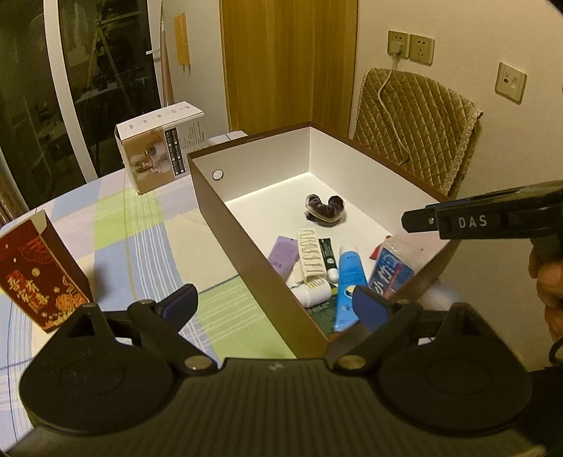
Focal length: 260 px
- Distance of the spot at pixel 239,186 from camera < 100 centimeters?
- Yes
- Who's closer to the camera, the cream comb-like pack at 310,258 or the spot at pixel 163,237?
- Between the cream comb-like pack at 310,258 and the spot at pixel 163,237, the lens is nearest to the cream comb-like pack at 310,258.
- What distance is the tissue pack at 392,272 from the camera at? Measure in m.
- The tissue pack at 392,272 sits 0.280 meters from the camera.
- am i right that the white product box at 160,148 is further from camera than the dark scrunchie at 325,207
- Yes
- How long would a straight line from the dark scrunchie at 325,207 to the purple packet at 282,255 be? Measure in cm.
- The distance of the dark scrunchie at 325,207 from the purple packet at 282,255 is about 11.1 centimeters.
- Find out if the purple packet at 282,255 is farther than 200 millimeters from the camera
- Yes
